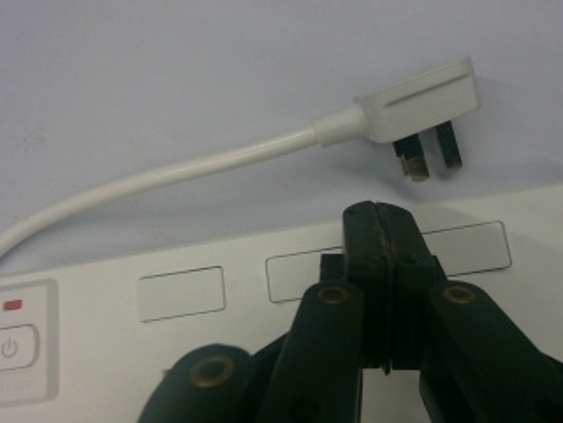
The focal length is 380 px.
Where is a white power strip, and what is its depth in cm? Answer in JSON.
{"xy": [83, 328], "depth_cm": 12.5}
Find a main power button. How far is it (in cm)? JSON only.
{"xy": [11, 351], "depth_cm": 12.5}
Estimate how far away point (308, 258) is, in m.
0.118
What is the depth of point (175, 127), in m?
0.160
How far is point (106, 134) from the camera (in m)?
0.164
